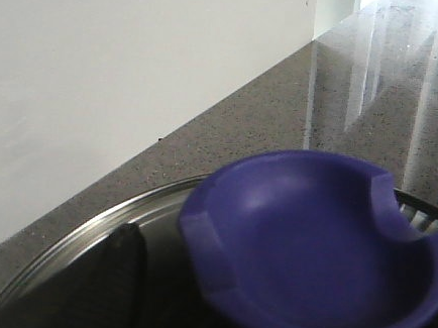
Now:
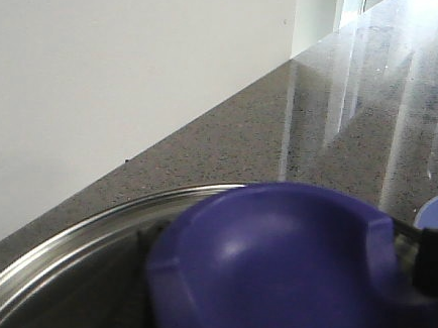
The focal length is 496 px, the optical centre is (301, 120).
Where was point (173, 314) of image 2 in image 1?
on the gripper
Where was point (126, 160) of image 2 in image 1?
[159, 139]
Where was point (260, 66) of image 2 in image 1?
[284, 47]
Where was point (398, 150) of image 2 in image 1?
[421, 127]
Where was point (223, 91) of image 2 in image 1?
[248, 72]
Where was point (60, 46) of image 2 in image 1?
[96, 29]
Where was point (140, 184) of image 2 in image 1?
[174, 161]
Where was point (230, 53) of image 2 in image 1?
[255, 35]
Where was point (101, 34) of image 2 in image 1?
[134, 17]
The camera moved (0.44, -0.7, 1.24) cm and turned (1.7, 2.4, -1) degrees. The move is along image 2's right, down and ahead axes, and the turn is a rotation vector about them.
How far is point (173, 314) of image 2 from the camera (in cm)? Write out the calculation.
Match in image 1: it moves with the camera, so can't triangulate
Depth ≈ 8.3 cm
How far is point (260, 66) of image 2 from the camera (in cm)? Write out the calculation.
Match in image 1: (284, 47)
Lens distortion: small
Corrected for the turn = (284, 47) rotated by (-1.7, -2.4, 1) degrees = (264, 61)
Shift in y = 61 − 66 = -5 px, too small to triangulate
Depth ≈ 66.1 cm
